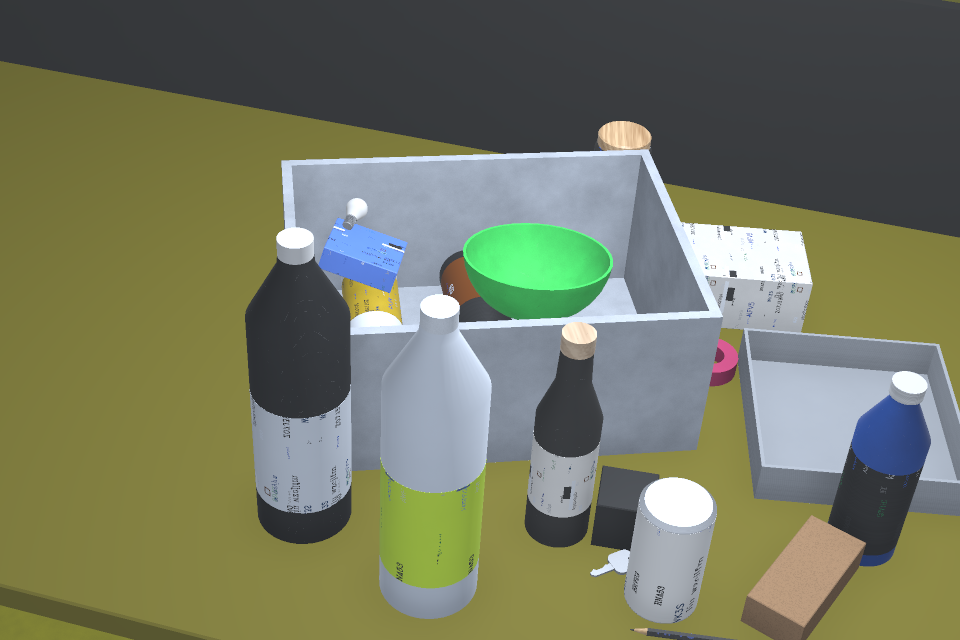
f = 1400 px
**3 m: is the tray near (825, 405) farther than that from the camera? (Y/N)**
N.

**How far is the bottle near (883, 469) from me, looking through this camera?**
Maybe 1.23 m.

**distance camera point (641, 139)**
That's 1.59 m.

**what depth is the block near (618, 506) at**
1.27 m or so.

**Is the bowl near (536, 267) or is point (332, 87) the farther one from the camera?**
Point (332, 87) is deeper.

